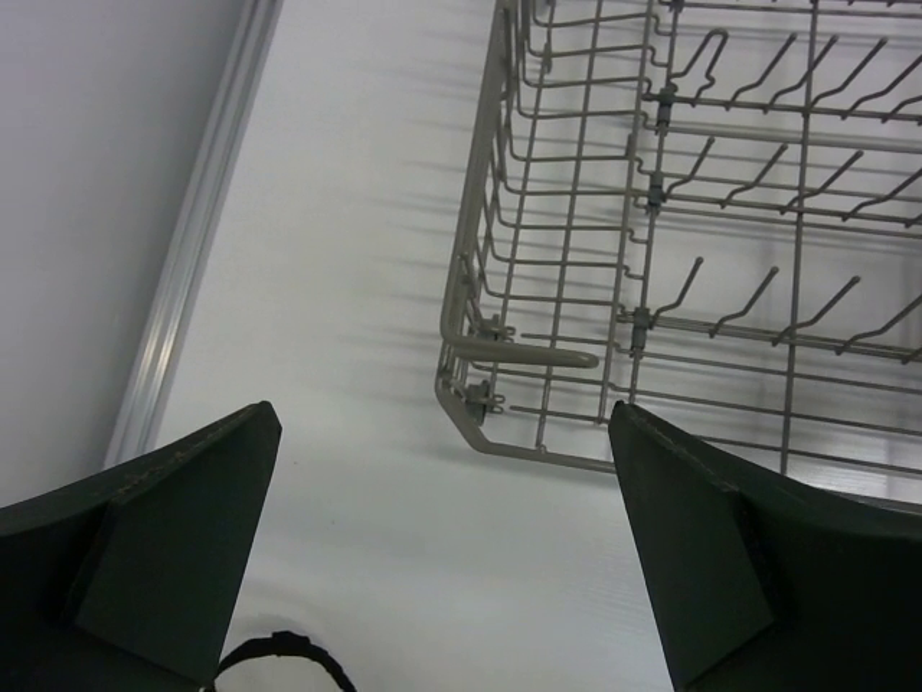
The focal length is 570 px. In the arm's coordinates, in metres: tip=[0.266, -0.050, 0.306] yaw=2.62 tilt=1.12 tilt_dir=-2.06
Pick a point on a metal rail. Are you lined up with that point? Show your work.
Metal rail: at (193, 274)
Spot straight below the gripper: (486, 467)
Error right in the image ~ -0.265 m
Error up in the image ~ 0.176 m
Image right, in the arm's axes = (cos(yaw), sin(yaw)) = (cos(2.62), sin(2.62)) = (-0.867, 0.498)
Image up, in the arm's axes = (-sin(yaw), cos(yaw)) = (-0.498, -0.867)
Move = error right * image right + error up * image up = -0.265 * (-0.867, 0.498) + 0.176 * (-0.498, -0.867) = (0.142, -0.285) m
New position = tip + move = (0.266, -0.050) + (0.142, -0.285) = (0.408, -0.335) m
Distance to move = sqrt(0.142**2 + (-0.285)**2) = 0.318 m
Lined up (within 0.02 m)? 0.318 >= 0.02, so no
